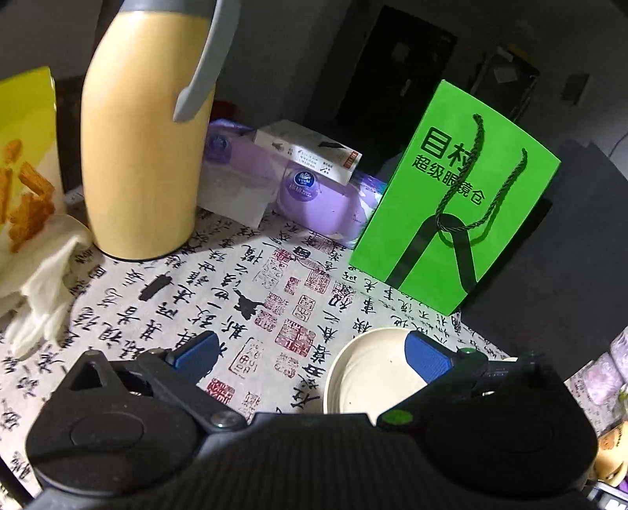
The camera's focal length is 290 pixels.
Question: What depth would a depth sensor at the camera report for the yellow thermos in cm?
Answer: 22.0

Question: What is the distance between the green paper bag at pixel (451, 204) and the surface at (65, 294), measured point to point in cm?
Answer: 44.4

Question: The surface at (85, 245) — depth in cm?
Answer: 25.9

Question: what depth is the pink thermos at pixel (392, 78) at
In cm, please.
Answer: Not visible

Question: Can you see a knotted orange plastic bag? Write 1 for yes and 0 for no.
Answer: 0

